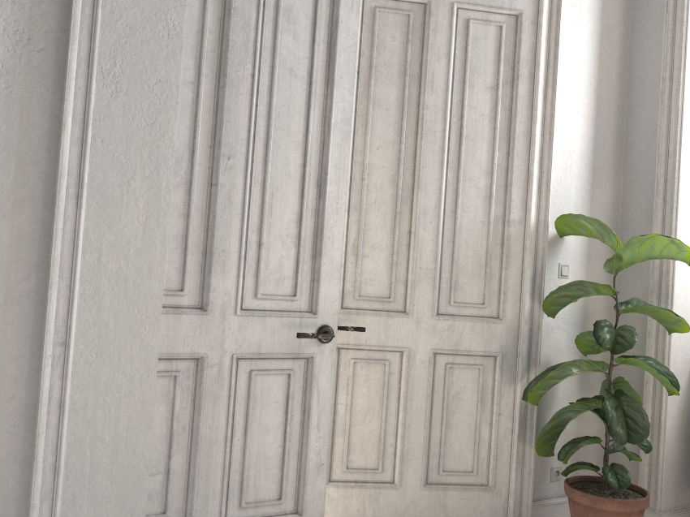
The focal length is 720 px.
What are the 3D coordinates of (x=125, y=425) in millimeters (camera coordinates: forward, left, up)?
(2669, 807, -614)

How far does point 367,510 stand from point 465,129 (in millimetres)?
1982

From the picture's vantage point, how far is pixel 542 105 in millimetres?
3726

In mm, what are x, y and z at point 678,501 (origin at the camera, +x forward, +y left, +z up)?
(3790, -1758, -1284)

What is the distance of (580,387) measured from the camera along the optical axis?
392 cm

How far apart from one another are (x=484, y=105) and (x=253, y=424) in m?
1.97

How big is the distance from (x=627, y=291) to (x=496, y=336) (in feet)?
2.89

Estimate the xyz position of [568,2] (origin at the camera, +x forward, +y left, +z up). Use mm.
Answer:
(3817, -1198, 1374)

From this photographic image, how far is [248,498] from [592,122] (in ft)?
8.70

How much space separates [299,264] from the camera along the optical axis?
10.0 feet

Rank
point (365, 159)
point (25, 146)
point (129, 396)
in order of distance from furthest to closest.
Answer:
1. point (365, 159)
2. point (129, 396)
3. point (25, 146)

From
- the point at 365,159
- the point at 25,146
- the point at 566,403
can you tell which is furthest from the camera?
the point at 566,403

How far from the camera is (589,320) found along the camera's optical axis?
3.95 meters

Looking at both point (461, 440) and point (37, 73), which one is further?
point (461, 440)

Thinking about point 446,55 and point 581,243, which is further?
point 581,243

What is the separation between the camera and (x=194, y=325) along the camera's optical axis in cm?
281

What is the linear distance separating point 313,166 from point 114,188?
0.86m

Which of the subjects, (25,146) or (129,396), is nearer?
(25,146)

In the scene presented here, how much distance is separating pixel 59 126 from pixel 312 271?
1153mm

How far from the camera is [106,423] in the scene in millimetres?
2634

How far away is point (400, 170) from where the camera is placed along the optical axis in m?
3.63

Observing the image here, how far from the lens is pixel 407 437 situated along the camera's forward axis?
361 cm

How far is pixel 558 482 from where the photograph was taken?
3.85 meters
